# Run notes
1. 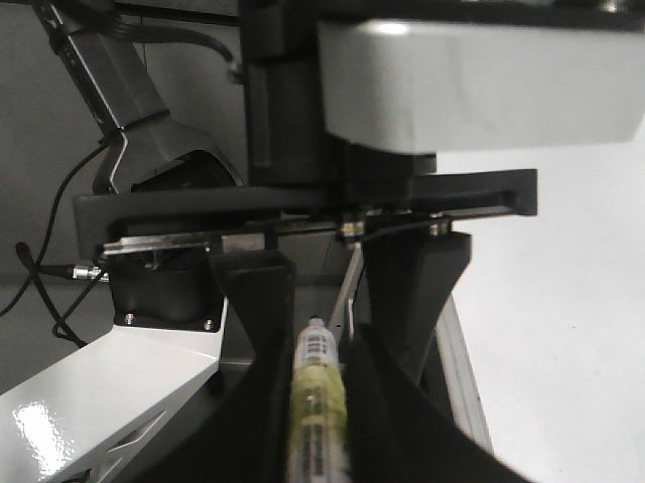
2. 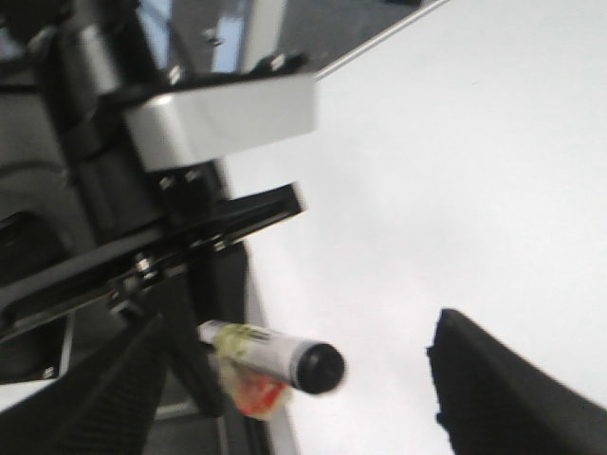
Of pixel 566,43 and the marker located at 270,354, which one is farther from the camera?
pixel 566,43

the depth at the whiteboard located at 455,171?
approximately 44.3 cm

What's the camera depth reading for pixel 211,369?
approximately 21.4 cm

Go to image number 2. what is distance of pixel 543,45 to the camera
approximately 47.6 cm

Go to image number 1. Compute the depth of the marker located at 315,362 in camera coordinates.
approximately 10.4 cm

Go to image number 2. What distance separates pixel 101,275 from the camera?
approximately 19.1 cm

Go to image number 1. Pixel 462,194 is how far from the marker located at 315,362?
approximately 8.7 cm

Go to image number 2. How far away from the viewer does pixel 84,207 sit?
approximately 21.5 cm

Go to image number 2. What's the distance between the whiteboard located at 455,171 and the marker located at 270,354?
approximately 32.2 cm

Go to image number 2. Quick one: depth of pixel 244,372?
approximately 20.2 cm

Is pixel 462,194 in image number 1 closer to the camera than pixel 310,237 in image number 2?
yes

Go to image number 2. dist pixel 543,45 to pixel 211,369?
approximately 45.7 cm

